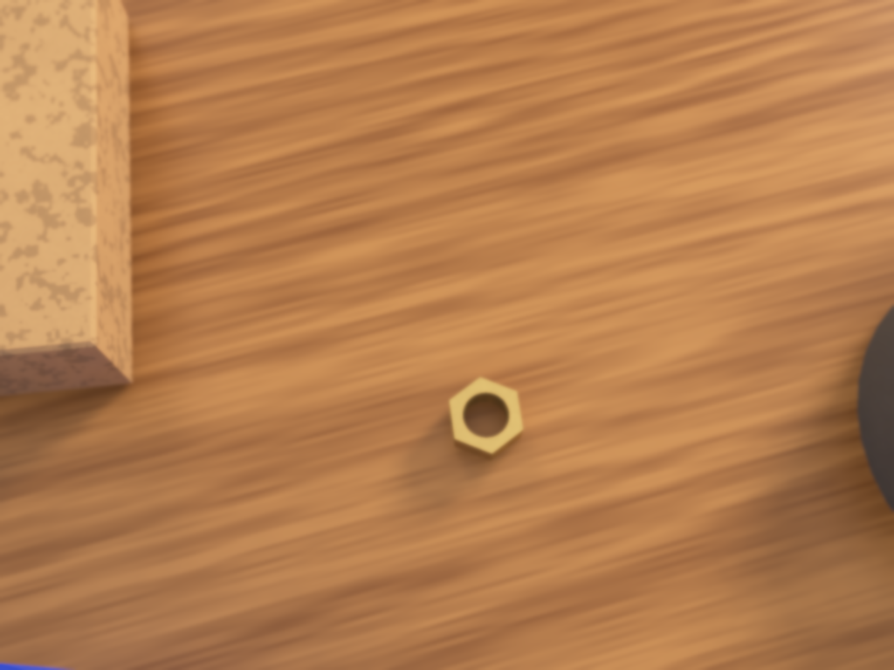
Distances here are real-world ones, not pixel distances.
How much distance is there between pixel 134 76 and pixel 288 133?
0.036m

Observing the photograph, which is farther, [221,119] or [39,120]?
[221,119]

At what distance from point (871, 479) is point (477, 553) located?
76 mm

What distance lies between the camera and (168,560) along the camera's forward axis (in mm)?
199

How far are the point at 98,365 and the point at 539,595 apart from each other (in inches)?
3.58

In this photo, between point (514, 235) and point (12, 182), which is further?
point (514, 235)

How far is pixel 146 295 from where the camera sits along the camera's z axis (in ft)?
0.709

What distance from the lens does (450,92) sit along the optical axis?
23.1cm

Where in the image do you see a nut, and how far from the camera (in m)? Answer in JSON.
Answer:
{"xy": [493, 396], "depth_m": 0.204}

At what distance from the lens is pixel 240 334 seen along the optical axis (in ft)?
0.701

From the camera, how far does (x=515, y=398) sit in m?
0.202

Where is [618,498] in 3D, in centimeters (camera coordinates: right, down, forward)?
(3.2, 3.1, 20.3)

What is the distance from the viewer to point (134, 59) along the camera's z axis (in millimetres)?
234

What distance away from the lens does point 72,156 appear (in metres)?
0.199

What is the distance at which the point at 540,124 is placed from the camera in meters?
0.229

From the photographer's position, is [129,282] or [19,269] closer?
[19,269]

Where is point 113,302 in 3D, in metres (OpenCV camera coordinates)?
(-0.062, -0.006, 0.202)

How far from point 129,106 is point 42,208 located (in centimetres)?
4.3
